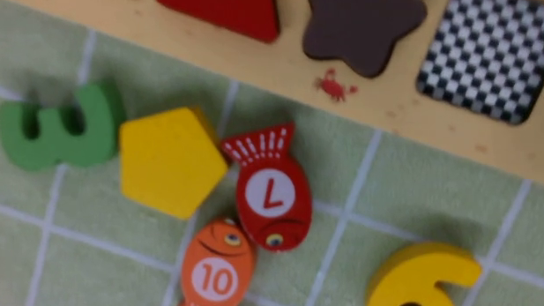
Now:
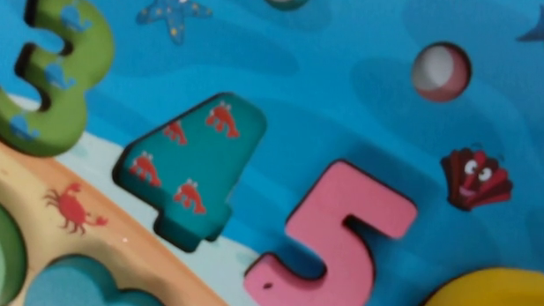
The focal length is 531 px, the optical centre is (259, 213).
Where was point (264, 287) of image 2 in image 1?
out of view
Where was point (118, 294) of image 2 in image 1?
out of view
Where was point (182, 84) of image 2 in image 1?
out of view
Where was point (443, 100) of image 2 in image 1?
out of view
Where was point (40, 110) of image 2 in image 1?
out of view
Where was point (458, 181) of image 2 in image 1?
out of view
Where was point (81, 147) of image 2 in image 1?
out of view
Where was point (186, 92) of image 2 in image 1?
out of view
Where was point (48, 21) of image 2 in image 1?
out of view
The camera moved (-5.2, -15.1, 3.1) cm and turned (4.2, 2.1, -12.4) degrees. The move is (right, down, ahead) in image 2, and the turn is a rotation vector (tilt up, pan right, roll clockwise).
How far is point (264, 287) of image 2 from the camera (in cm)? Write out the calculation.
Match in image 1: out of view, so can't triangulate
Depth by eye ≈ 12.0 cm
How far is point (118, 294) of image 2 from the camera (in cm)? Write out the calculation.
Match in image 1: out of view, so can't triangulate
Depth by eye ≈ 12.9 cm
